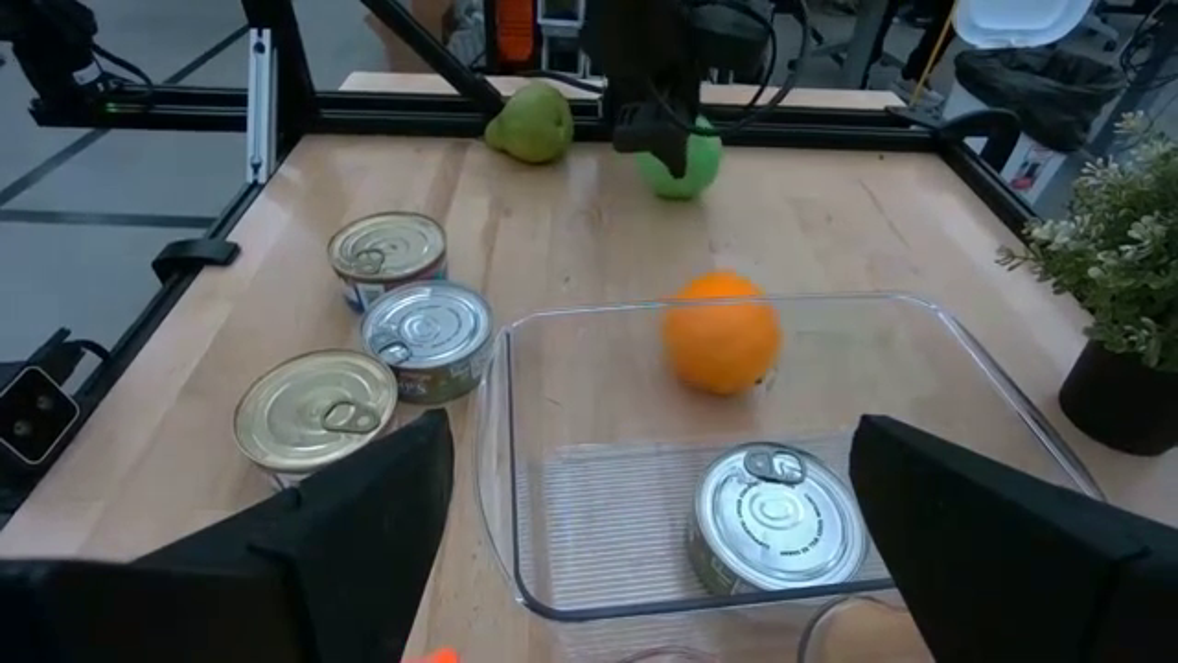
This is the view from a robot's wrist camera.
Input: What distance separates the green pear at x=529, y=129 from the camera (mm)?
Output: approximately 588 millimeters
Input: Tell me how far into the scene the silver-topped can at x=775, y=533 sits, measured from the camera. (Unit: mm)
Output: approximately 283 millimeters
Input: how wide would u say the green pear at x=529, y=129 is
(Unit: mm)
Output: approximately 74 millimeters
